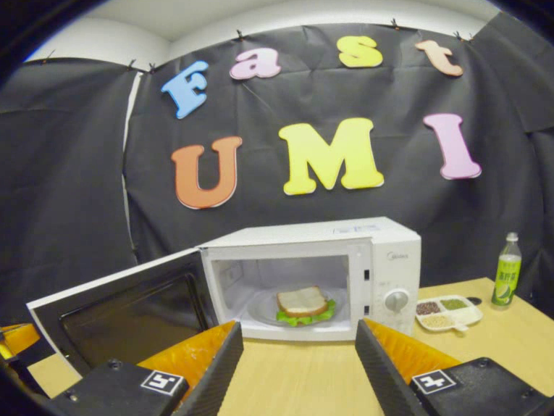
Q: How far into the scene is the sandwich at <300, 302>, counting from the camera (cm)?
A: About 48.9 cm.
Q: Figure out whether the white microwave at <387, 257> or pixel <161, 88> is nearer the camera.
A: The white microwave at <387, 257>.
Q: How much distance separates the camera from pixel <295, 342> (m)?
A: About 0.414 m.
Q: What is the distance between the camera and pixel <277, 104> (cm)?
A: About 81.4 cm.
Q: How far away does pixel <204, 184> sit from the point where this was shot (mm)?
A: About 837 mm.
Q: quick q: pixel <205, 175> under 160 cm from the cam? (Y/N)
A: Y.
